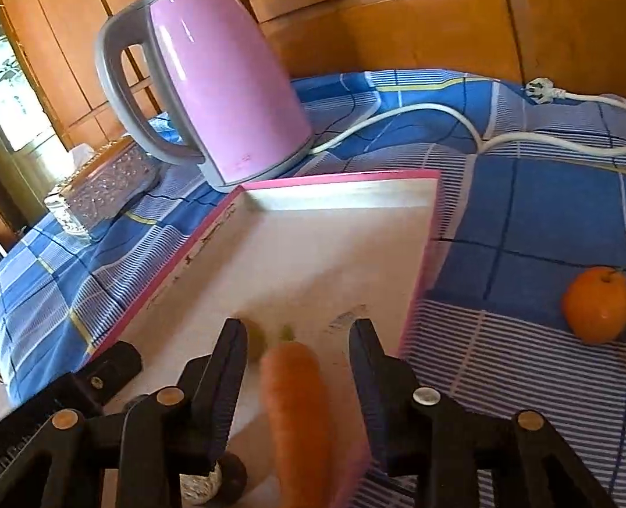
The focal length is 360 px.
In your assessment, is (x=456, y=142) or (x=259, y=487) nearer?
(x=259, y=487)

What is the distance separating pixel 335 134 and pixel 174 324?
11.32 inches

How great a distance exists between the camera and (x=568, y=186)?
0.713ft

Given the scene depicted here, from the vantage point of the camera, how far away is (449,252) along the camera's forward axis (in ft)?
0.727

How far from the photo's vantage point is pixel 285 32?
0.466 metres

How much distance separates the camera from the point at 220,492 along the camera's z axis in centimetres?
13.3

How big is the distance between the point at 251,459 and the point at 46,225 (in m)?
0.813

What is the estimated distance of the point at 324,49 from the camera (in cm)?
45.6

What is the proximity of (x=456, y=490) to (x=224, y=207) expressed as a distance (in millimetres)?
295

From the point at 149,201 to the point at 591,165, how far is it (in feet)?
1.794

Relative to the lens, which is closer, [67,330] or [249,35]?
[67,330]

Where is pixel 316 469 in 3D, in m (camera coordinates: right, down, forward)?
(0.002, 0.089, 0.128)

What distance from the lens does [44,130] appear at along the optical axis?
2.922 metres

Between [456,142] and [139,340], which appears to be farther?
[456,142]

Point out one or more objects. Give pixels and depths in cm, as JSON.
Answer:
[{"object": "carrot", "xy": [297, 426], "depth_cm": 14.1}, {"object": "blue checked tabletop cloth", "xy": [538, 211], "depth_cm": 21.5}, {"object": "orange", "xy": [596, 305], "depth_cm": 13.0}]

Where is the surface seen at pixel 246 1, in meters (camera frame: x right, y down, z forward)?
(-0.100, -0.392, 0.449)

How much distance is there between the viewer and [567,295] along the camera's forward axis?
0.150 m

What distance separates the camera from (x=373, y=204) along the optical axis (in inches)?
10.79
